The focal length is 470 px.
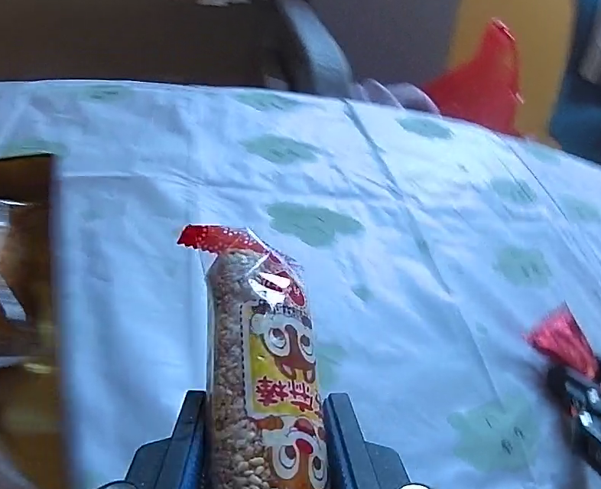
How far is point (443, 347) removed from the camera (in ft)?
0.881

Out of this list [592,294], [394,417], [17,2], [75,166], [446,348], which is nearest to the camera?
[394,417]

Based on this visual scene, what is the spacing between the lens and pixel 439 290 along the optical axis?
1.009 ft

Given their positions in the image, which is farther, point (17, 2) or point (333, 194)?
point (17, 2)

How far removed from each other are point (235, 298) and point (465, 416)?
17.6 centimetres

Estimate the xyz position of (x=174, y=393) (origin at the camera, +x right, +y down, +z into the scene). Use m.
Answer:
(-0.058, 0.069, 0.204)

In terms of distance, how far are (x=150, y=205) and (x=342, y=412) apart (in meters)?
0.239

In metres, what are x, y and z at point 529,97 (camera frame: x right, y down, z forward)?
(0.646, -0.420, 1.167)

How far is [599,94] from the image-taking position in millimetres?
1153

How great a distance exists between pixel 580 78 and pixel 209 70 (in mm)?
1095

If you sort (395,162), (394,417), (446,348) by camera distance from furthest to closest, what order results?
(395,162)
(446,348)
(394,417)

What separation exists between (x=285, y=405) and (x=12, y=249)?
16.2cm

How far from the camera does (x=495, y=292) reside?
0.321 meters

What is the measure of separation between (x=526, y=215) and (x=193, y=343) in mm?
341

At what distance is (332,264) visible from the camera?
303 millimetres

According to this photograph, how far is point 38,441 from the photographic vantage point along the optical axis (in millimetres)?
166

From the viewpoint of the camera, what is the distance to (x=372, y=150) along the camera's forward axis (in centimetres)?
43.3

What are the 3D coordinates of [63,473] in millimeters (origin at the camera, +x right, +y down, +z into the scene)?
(-97, 93, 158)

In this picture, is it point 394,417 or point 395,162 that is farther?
point 395,162

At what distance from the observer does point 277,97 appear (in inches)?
18.94

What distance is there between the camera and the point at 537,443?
0.737ft

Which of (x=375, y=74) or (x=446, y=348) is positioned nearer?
(x=446, y=348)

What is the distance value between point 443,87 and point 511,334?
64.1 centimetres
